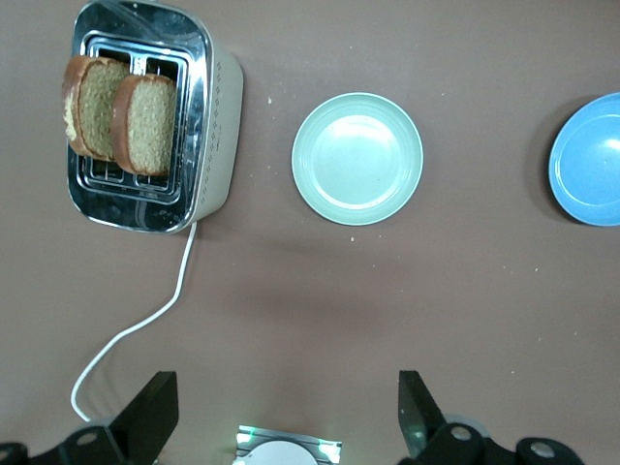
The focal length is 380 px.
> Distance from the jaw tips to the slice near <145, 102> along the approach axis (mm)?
Roughly 236 millimetres
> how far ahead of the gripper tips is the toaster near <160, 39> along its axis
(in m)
Roughly 0.248 metres
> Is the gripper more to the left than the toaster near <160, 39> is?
Nope
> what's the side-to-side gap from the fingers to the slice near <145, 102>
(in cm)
Left by 16.2 centimetres
